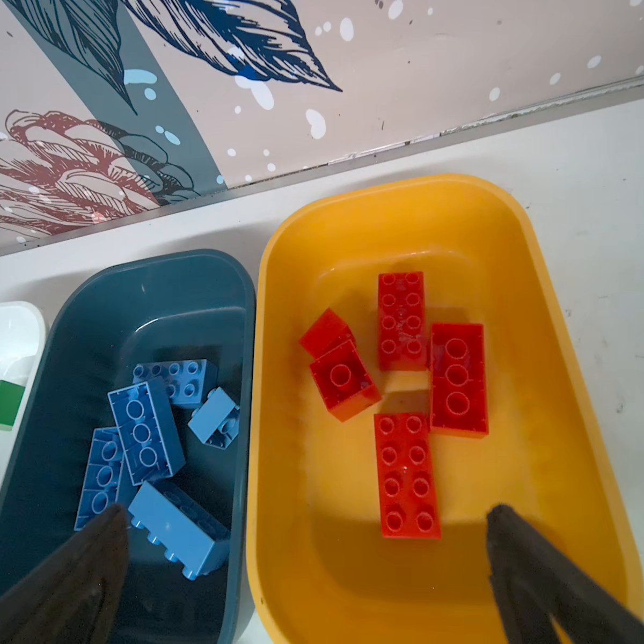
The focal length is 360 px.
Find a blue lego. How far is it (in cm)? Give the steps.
Position in the image: (175, 519)
Edges: (139, 488), (220, 566)
Apparent size = √((220 − 139)² + (566 − 488)²) = 112 px
Real size ≈ 6.9 cm
Distance = focal length × real size / apparent size = 360 × 6.9 / 112 = 22.2 cm
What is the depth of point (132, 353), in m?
0.318
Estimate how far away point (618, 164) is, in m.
0.273
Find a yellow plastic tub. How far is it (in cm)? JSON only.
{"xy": [343, 584], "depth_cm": 21.1}
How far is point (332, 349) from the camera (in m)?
0.239
